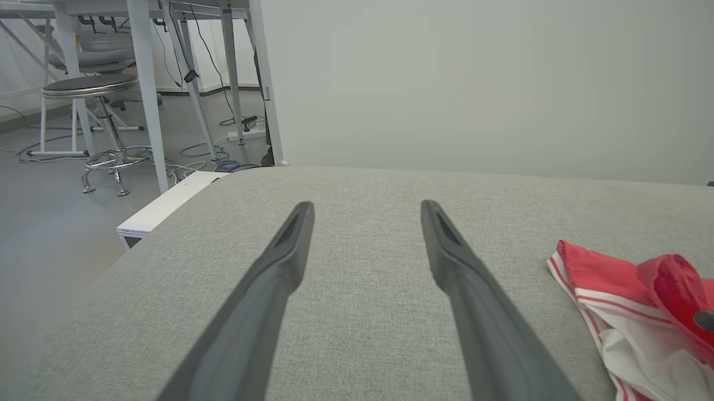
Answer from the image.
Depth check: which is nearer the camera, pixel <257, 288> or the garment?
pixel <257, 288>

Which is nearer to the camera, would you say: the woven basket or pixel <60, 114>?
Not found.

